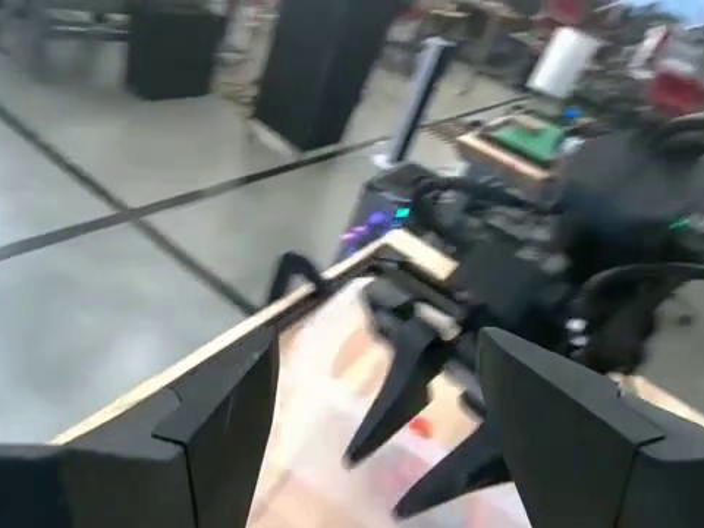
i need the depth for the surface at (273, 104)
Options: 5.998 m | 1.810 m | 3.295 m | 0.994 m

3.295 m

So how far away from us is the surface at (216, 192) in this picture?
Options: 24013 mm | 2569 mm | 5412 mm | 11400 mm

2569 mm

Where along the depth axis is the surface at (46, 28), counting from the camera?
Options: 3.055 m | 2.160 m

3.055 m

